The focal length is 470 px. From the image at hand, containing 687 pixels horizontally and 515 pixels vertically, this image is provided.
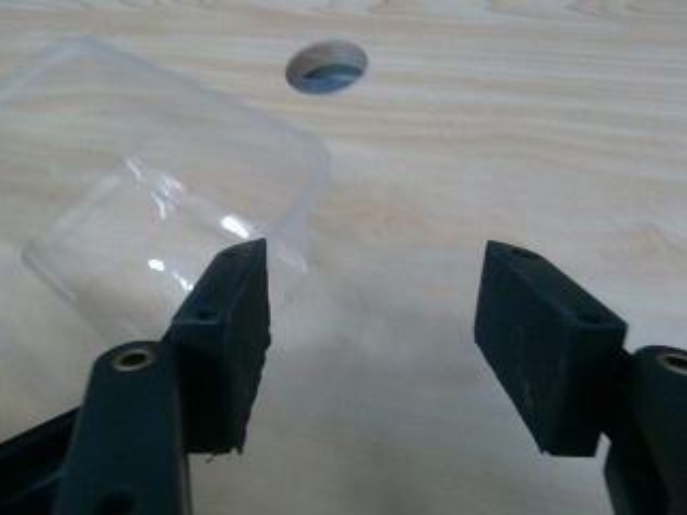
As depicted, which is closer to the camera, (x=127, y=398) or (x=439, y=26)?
(x=127, y=398)

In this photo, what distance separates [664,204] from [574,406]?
0.164 meters

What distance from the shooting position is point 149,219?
0.775 ft

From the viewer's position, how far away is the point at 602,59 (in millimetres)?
249

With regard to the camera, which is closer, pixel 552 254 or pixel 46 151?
pixel 552 254

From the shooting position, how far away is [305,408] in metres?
0.175

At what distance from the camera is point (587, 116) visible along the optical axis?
0.754 feet

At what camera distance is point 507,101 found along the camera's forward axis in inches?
9.55

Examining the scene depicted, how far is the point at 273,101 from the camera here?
269 millimetres

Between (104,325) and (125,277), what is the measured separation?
0.024 meters

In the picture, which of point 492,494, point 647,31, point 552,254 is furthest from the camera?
point 647,31

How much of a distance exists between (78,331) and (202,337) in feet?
0.564

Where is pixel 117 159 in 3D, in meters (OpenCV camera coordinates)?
(-0.130, -0.056, 0.263)

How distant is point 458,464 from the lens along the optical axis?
0.159 m

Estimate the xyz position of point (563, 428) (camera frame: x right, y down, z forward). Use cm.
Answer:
(3.6, 2.8, 7.8)

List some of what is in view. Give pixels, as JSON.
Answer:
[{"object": "clear plastic container", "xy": [104, 204]}]

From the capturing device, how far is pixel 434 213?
0.699 ft

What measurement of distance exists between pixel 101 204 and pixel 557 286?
0.777 ft
